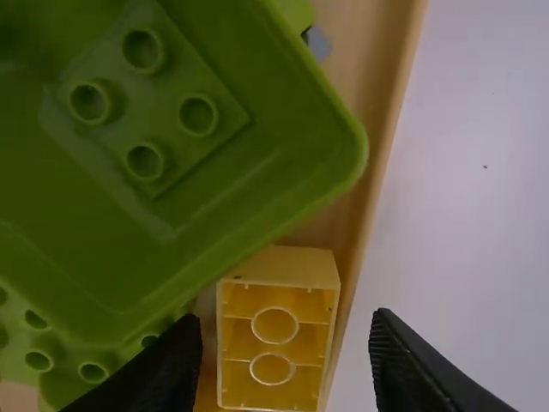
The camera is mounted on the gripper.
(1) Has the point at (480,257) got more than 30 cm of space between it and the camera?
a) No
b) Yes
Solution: a
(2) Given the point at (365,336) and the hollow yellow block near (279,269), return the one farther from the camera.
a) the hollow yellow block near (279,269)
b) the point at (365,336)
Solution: b
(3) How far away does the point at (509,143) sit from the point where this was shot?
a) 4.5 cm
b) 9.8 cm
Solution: b
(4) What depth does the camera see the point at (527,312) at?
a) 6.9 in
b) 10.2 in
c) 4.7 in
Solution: c
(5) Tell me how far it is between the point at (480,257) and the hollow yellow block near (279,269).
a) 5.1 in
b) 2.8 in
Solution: b
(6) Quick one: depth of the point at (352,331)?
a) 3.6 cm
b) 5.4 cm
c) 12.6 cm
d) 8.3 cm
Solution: c
